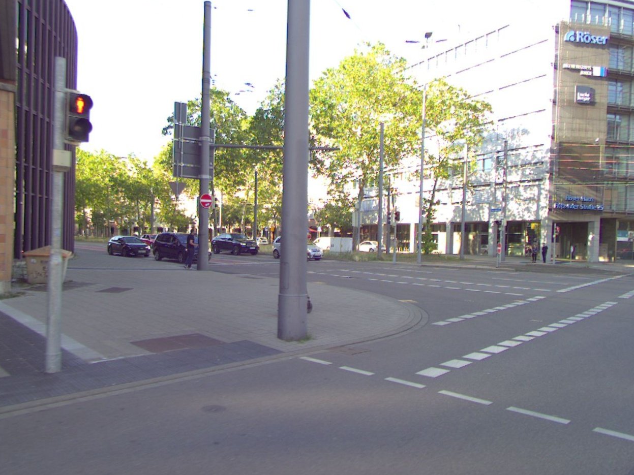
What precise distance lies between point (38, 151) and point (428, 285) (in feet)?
53.2

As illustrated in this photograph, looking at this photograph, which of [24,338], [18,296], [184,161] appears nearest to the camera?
[24,338]

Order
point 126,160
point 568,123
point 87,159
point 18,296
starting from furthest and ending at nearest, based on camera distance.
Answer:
point 87,159
point 126,160
point 568,123
point 18,296

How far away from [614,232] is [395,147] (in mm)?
27155

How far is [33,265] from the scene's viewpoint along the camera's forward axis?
1291cm

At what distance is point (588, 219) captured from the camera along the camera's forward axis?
190 ft

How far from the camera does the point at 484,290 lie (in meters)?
16.6

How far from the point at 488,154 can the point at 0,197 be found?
177 ft

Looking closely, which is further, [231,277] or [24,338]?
[231,277]

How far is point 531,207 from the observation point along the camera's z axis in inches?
2075

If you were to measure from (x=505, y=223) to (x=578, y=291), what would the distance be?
34.7m

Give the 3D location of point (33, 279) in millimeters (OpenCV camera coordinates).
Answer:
(-7661, 1090, 12861)

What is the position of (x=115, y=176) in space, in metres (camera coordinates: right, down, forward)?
(-24.05, -7.10, 58.06)

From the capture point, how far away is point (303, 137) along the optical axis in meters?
8.04

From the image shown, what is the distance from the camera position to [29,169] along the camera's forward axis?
18871 mm

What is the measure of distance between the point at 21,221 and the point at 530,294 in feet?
59.0

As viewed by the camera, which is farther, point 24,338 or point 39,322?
point 39,322

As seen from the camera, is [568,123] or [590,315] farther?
[568,123]

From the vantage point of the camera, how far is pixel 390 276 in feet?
69.1

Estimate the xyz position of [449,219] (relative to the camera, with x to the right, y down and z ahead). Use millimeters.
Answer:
(15232, -2024, 61515)

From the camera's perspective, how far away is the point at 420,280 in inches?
780

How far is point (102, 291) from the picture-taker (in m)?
11.8

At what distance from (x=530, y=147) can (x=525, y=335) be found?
48483 millimetres
